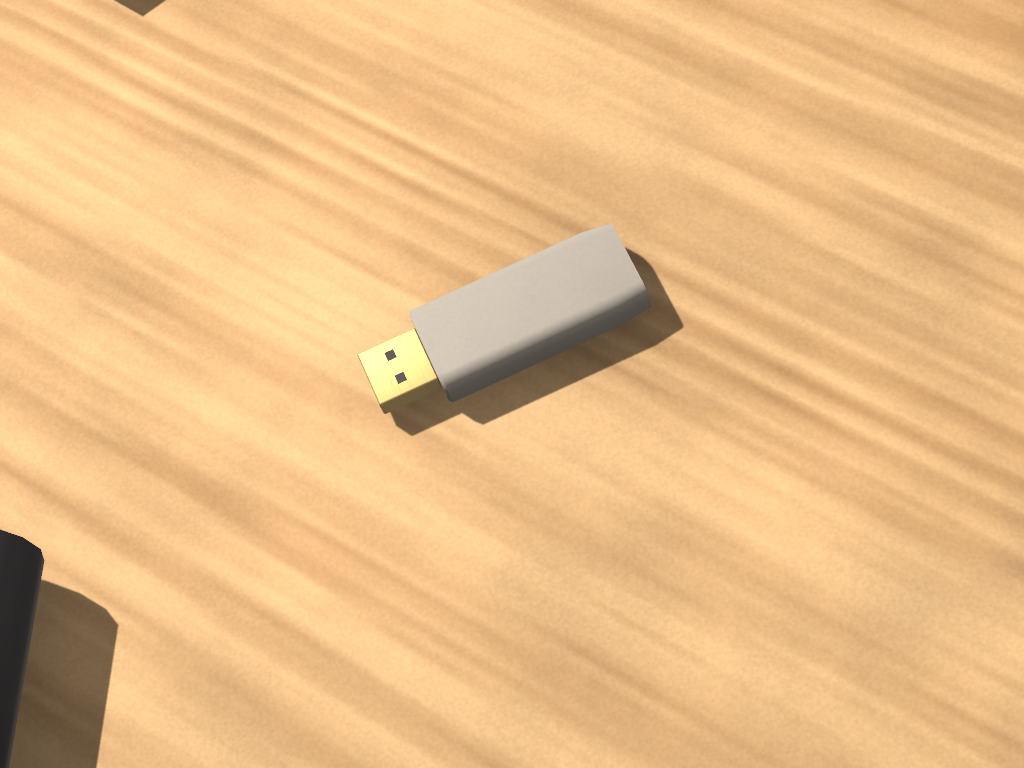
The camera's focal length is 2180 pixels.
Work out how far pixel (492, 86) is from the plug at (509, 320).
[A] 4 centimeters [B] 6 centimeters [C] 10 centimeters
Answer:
B
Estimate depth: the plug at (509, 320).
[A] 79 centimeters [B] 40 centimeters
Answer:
B
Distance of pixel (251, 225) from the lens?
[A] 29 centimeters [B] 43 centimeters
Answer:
B
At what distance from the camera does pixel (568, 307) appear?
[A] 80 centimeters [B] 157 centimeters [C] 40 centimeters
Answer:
C
